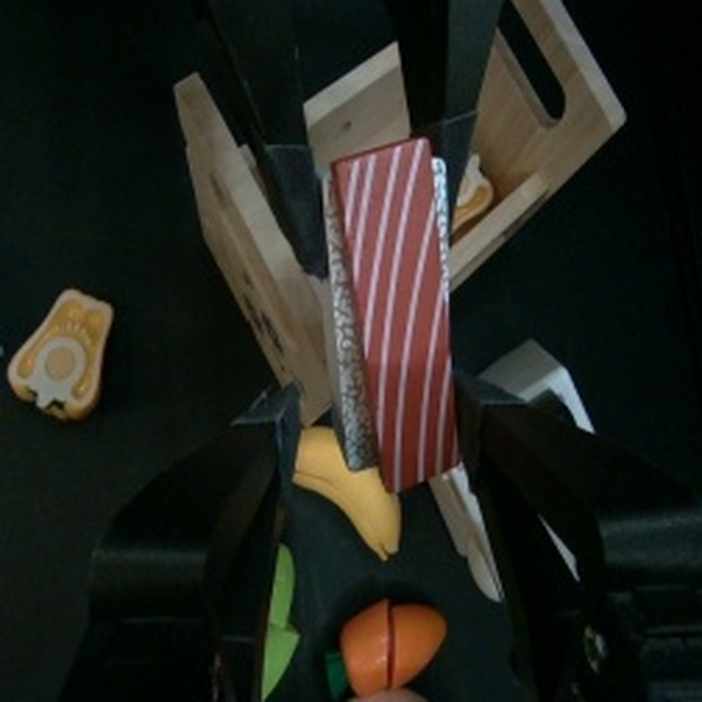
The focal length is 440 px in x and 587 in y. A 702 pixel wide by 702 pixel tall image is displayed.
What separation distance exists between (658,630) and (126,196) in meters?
0.344

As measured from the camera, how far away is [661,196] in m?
0.416

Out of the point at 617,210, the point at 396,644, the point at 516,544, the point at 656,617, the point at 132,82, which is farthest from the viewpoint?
the point at 617,210

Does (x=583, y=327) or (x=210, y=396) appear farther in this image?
(x=583, y=327)

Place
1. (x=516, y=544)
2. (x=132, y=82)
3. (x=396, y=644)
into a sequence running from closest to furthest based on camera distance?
(x=516, y=544), (x=396, y=644), (x=132, y=82)

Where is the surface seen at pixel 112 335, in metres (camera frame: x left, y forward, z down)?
(0.161, 0.294, -0.008)

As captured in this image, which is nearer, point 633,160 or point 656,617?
point 656,617

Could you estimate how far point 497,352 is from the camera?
0.350 metres

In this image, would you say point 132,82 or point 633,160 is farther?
point 633,160

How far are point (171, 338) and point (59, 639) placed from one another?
0.149m

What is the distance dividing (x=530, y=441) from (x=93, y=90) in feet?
1.196

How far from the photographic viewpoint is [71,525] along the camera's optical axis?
267 mm

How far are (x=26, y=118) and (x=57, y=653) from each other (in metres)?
0.272

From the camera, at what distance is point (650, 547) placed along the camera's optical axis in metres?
0.070

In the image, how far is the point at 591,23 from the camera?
0.446 metres

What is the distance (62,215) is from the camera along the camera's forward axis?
0.992ft

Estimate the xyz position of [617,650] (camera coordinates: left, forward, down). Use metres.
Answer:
(-0.042, 0.068, 0.035)

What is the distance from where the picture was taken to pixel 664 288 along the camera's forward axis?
39.5 cm

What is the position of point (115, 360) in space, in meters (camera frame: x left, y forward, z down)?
(0.158, 0.291, 0.005)

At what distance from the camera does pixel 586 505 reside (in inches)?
2.94

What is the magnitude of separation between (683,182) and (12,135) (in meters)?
0.571

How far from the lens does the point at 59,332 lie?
0.267 metres
